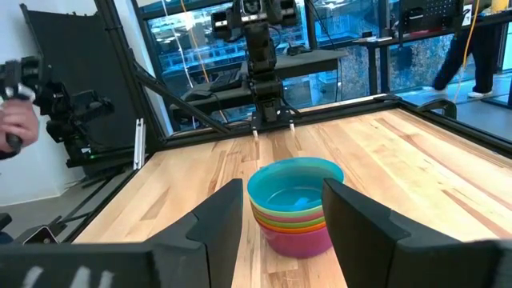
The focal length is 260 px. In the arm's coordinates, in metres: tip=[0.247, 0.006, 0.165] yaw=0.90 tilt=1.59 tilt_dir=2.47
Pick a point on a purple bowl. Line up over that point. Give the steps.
Purple bowl: at (305, 245)
Spot straight below the gripper: below the picture
Error right in the picture ≈ 0.013 m
Error up in the picture ≈ 0.138 m
Picture right, in the arm's axes = (cos(yaw), sin(yaw)) = (cos(0.90), sin(0.90)) = (0.622, 0.783)
Picture up, in the arm's axes = (-sin(yaw), cos(yaw)) = (-0.783, 0.622)
Move = error right × picture right + error up × picture up = 0.013 × (0.622, 0.783) + 0.138 × (-0.783, 0.622) = (-0.100, 0.096) m
Goal = tip + move = (0.247, 0.006) + (-0.100, 0.096) = (0.147, 0.102) m
Length of the move = √((-0.100)² + 0.096²) = 0.139 m
Lined up before the move (within 0.02 m)? 0.139 ≥ 0.02, so no
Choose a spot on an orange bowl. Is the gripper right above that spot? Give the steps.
Orange bowl: at (308, 229)
Spot straight below the gripper: below the picture
Error right in the picture ≈ 0.018 m
Error up in the picture ≈ 0.130 m
Picture right, in the arm's axes = (cos(yaw), sin(yaw)) = (cos(0.90), sin(0.90)) = (0.622, 0.783)
Picture up, in the arm's axes = (-sin(yaw), cos(yaw)) = (-0.783, 0.622)
Move = error right × picture right + error up × picture up = 0.018 × (0.622, 0.783) + 0.130 × (-0.783, 0.622) = (-0.091, 0.095) m
Goal = tip + move = (0.247, 0.006) + (-0.091, 0.095) = (0.156, 0.101) m
Length of the move = √((-0.091)² + 0.095²) = 0.132 m
Lined up (within 0.02 m)? 0.132 ≥ 0.02, so no
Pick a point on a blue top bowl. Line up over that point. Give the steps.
Blue top bowl: at (285, 185)
Spot straight below the gripper: below the picture
Error right in the picture ≈ 0.003 m
Error up in the picture ≈ 0.222 m
Picture right, in the arm's axes = (cos(yaw), sin(yaw)) = (cos(0.90), sin(0.90)) = (0.622, 0.783)
Picture up, in the arm's axes = (-sin(yaw), cos(yaw)) = (-0.783, 0.622)
Move = error right × picture right + error up × picture up = 0.003 × (0.622, 0.783) + 0.222 × (-0.783, 0.622) = (-0.172, 0.140) m
Goal = tip + move = (0.247, 0.006) + (-0.172, 0.140) = (0.075, 0.146) m
Length of the move = √((-0.172)² + 0.140²) = 0.222 m
Lined up before the move (within 0.02 m)? 0.222 ≥ 0.02, so no
